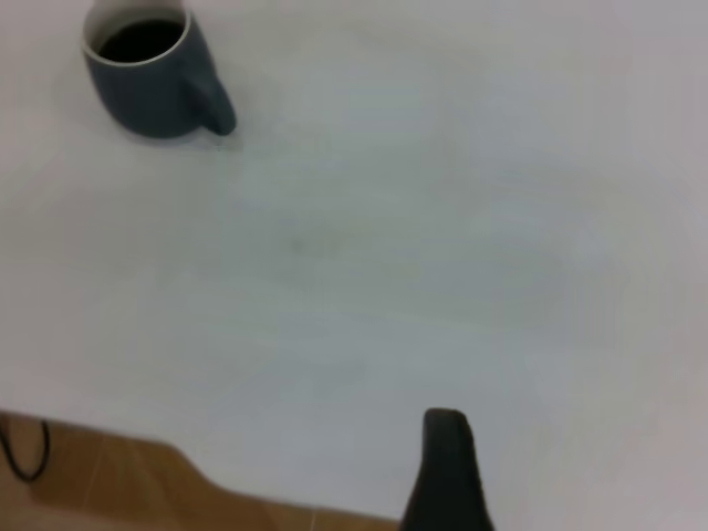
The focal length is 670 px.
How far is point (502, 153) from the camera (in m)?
0.560
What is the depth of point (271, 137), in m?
0.565
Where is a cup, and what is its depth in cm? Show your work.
Position in the image: (148, 94)
Endpoints: (97, 94), (206, 48)
Span in pixels = sqrt((206 - 97)^2 + (94 - 48)^2) = 118 px
Physical span ≈ 9.2 cm
Distance from the camera = focal length * physical span / span in pixels = 670 * 9.2 / 118 = 52.2 cm
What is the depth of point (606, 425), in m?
0.473
